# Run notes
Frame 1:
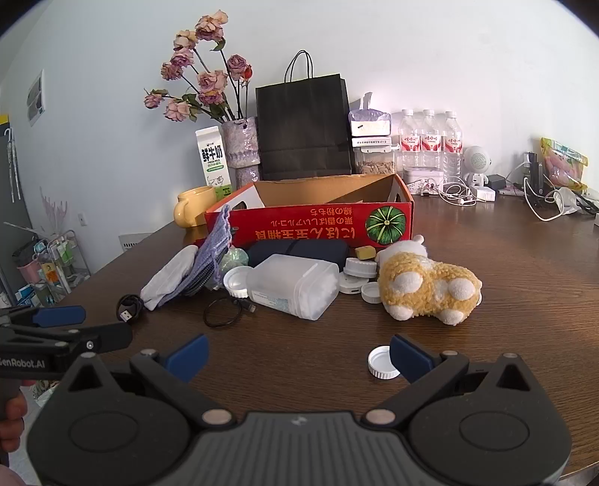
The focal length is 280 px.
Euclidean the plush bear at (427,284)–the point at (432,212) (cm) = 36.0
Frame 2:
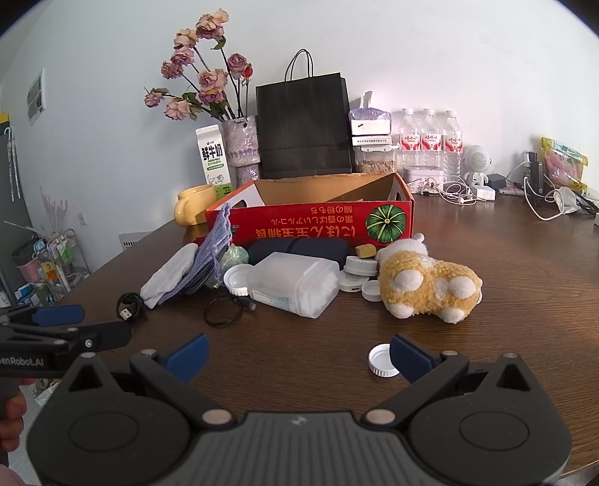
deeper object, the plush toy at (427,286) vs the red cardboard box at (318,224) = red cardboard box
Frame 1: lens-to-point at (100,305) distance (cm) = 35.5
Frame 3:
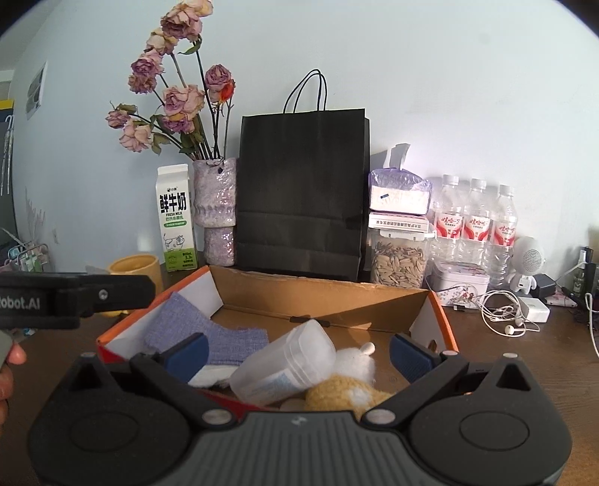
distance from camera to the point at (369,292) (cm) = 36.0
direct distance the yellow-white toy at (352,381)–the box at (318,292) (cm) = 18.2
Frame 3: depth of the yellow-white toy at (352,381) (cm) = 20.7
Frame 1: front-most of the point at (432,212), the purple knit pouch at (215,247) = purple knit pouch at (215,247)
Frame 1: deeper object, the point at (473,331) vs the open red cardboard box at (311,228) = open red cardboard box at (311,228)
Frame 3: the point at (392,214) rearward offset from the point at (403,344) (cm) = 32.2
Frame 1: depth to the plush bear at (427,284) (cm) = 23.0
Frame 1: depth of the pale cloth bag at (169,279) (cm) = 33.7
